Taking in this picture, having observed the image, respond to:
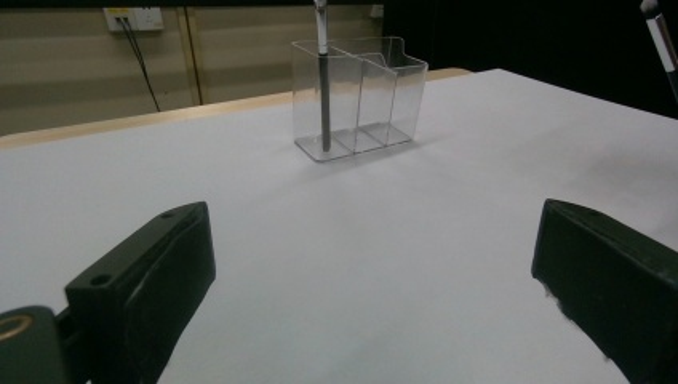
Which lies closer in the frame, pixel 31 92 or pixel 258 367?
pixel 258 367

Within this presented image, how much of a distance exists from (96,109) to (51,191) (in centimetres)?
116.8

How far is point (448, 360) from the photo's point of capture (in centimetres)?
17.7

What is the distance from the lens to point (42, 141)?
38.8 centimetres

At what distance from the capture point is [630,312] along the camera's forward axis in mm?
61

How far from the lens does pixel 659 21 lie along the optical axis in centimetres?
22.0

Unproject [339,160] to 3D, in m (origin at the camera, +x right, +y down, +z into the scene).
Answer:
(0.002, -0.031, 0.346)

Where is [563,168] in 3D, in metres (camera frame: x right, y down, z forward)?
(0.235, -0.024, 0.359)

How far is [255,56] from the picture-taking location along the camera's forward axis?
1485 millimetres

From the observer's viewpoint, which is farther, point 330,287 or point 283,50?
point 283,50

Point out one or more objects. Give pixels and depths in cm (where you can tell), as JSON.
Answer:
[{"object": "clear holder", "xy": [360, 96]}, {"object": "dark pen", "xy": [323, 88], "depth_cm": 29.6}]

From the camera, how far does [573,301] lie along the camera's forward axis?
73 millimetres

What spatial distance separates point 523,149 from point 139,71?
4.312 ft

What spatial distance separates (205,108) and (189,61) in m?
1.000

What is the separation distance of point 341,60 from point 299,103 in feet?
0.214

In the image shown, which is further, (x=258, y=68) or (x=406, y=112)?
(x=258, y=68)

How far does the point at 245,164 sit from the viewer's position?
1.080 feet

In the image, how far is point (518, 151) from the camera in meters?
0.389
